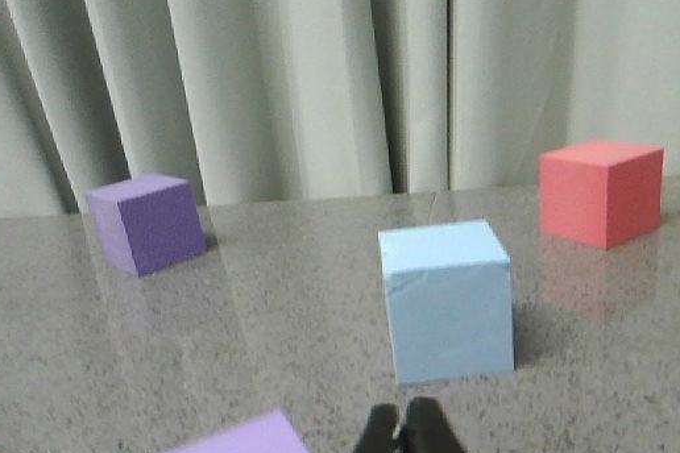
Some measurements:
[request] If the purple cube near (145,215) and the block near (447,271) were packed in a box in reverse order from how the photo shows them, which side would the purple cube near (145,215) be on, left or right? Return JSON.
[reply] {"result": "right"}
[request] Is the purple cube near (145,215) closer to the image's left edge than to its right edge? Return JSON.
[reply] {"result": "yes"}
[request] Is it true that the purple cube near (145,215) is closer to the camera than the block near (447,271)? Return JSON.
[reply] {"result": "no"}
[request] If this photo were converted to a disparity image with closer points shown lighter, which would be lighter, the purple cube near (145,215) or the block near (447,271)? Return JSON.
[reply] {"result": "the block"}
